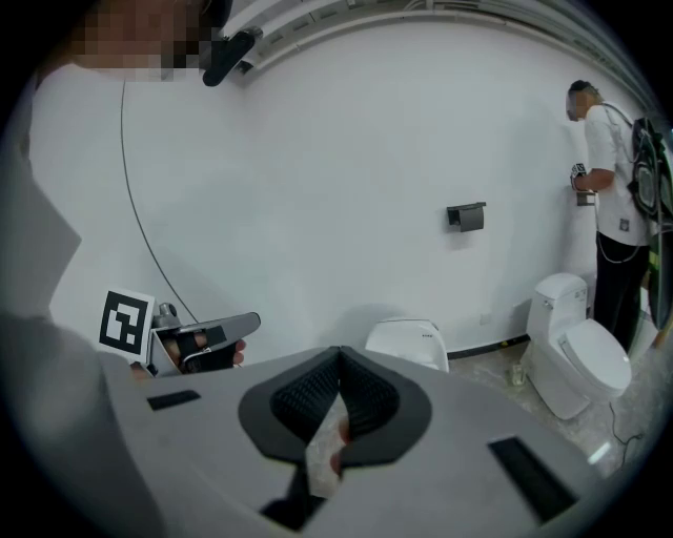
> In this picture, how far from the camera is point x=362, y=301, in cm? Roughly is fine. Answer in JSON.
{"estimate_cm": 101}
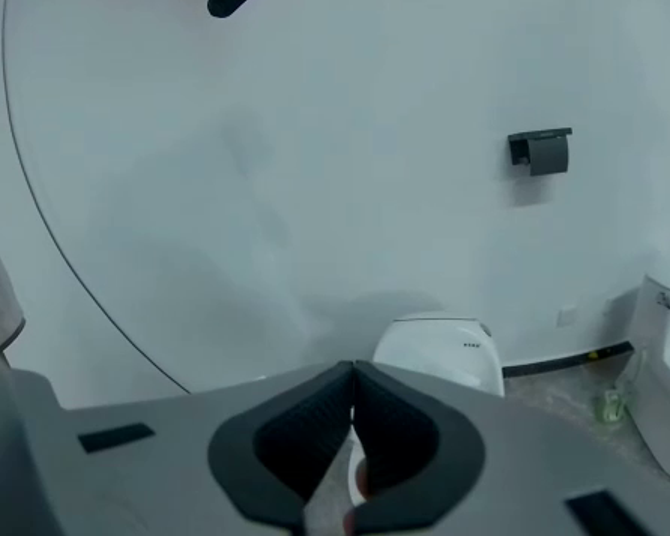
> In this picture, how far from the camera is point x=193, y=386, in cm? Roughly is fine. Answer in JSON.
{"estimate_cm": 63}
